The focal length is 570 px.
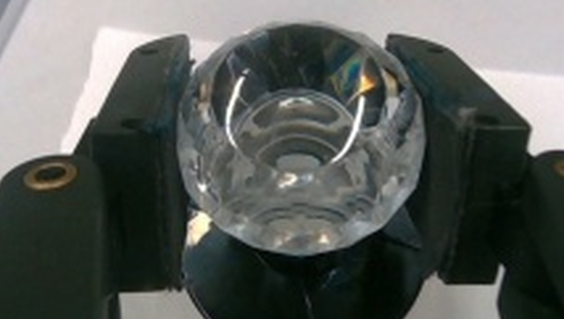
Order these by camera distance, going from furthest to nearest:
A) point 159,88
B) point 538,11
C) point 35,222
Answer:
point 538,11 → point 159,88 → point 35,222

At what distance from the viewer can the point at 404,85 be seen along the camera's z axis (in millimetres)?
86

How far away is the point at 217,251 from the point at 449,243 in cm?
4.0

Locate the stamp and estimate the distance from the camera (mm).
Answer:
(301, 151), 84 mm

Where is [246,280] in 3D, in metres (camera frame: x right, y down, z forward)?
(-0.006, 0.021, 0.103)

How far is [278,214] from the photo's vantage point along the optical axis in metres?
0.083

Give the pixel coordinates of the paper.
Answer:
(544, 122)

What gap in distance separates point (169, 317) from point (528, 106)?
0.335ft

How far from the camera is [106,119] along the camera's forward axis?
0.080 meters

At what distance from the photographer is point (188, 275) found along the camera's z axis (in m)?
0.104

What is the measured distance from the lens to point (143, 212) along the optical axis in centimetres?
8.2

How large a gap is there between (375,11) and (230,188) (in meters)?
0.099

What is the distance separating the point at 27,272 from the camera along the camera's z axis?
0.197 feet

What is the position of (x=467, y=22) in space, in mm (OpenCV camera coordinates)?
(51, -38, 158)

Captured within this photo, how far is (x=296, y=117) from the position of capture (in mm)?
86

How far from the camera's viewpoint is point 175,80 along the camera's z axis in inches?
3.64

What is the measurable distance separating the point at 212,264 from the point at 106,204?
0.113 feet

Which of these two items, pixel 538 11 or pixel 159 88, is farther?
pixel 538 11
